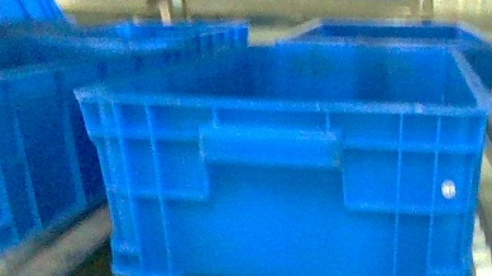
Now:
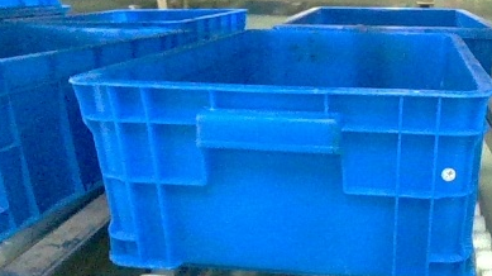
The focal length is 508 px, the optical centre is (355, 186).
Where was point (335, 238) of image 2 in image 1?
[336, 252]
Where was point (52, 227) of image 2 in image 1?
[54, 239]
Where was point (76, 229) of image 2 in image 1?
[78, 242]
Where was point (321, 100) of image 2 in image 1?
[323, 117]
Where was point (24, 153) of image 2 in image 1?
[29, 166]
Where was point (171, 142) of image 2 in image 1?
[174, 157]
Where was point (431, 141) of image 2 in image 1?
[431, 157]
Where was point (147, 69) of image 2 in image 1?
[151, 83]
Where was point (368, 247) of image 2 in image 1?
[368, 261]
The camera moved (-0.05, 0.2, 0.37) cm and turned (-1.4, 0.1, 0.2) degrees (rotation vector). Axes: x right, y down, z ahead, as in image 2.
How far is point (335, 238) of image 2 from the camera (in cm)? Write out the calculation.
Match in image 1: (336, 252)
Lens distortion: small
With the camera's turn undone = (336, 252) rotated by (1.4, -0.1, -0.2) degrees = (335, 239)
Parallax in y = 239 − 238 = 1 px, too small to triangulate
Estimated depth ≈ 40.9 cm
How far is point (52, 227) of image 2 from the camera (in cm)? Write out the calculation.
Match in image 1: (54, 239)
Lens distortion: small
With the camera's turn undone = (54, 239) rotated by (1.4, -0.1, -0.2) degrees = (54, 228)
Parallax in x = 54 − 52 = 2 px, too small to triangulate
Estimated depth ≈ 52.9 cm
